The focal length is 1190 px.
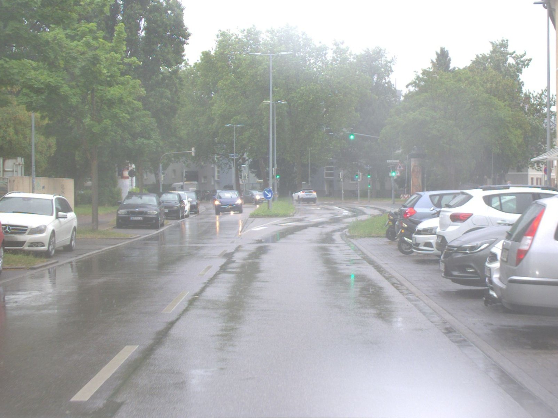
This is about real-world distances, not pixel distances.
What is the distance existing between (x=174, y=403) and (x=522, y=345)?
4466 mm

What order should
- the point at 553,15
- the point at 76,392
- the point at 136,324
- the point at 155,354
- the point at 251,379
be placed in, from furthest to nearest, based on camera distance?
the point at 553,15 → the point at 136,324 → the point at 155,354 → the point at 251,379 → the point at 76,392

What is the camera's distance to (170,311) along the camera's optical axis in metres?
14.6

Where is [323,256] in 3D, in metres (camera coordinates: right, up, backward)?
(0.98, -1.04, -26.17)

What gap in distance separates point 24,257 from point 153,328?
12092mm

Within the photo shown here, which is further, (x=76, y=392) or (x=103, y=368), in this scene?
(x=103, y=368)

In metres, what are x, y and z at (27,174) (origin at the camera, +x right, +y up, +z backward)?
(-9.51, 1.31, -45.36)

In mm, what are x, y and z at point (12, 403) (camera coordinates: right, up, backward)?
(-1914, -1392, -8616)

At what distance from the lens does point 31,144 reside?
5459 cm

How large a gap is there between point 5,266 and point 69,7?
608 centimetres

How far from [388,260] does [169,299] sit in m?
9.70

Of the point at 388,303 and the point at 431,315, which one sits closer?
the point at 431,315

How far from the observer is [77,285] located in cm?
2902

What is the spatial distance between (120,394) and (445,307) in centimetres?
723

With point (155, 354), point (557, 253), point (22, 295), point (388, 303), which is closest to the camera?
point (155, 354)

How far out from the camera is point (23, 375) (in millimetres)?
9798

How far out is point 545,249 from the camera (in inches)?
463

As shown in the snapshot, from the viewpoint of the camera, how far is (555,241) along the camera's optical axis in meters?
11.7

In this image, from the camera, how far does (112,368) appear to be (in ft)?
33.2

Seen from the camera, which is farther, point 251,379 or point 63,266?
point 63,266

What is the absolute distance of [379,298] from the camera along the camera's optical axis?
54.6 ft

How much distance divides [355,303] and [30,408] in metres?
8.19

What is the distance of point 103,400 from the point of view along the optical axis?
339 inches
